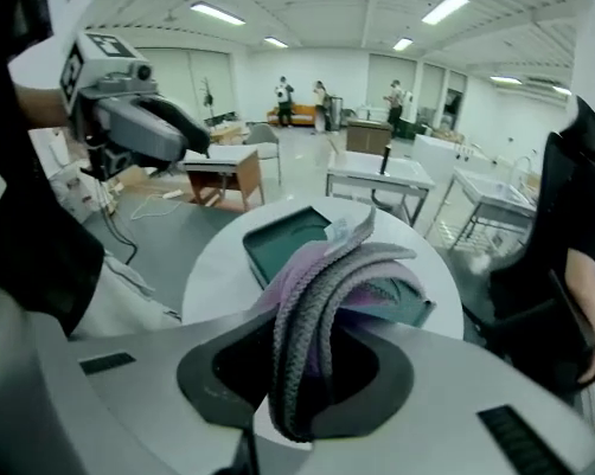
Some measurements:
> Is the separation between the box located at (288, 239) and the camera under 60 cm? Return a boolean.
True
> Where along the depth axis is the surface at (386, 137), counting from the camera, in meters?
2.619 m
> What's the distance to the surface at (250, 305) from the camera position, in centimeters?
27.3 cm
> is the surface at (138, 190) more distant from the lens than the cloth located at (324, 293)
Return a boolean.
True
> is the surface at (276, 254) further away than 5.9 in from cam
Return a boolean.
True
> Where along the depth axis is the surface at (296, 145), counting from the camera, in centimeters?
377.3 cm
